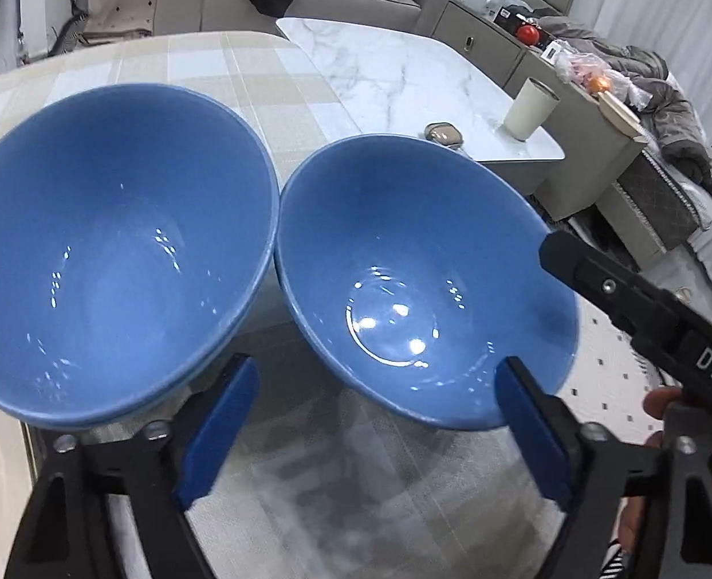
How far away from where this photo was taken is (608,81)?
3.529 feet

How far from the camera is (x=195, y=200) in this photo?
0.657ft

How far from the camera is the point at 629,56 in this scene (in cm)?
155.3

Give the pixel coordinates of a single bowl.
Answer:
(421, 281)

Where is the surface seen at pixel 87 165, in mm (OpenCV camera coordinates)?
(-195, -85, 185)

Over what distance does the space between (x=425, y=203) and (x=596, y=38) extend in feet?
9.589

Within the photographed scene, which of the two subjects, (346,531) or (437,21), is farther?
(437,21)

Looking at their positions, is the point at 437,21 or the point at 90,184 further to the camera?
the point at 437,21

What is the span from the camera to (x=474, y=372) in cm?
21.2

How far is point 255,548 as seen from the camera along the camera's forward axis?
0.173 meters

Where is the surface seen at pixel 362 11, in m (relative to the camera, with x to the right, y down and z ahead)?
(0.021, -1.495, 1.450)

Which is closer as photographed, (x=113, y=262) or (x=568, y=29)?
(x=113, y=262)

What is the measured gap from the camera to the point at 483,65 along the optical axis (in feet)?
4.727

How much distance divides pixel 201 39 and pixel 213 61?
9.8 cm

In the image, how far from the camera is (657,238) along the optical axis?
1502 mm

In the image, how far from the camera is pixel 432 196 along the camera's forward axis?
0.252m

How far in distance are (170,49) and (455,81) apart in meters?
0.944

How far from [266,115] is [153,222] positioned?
226 millimetres
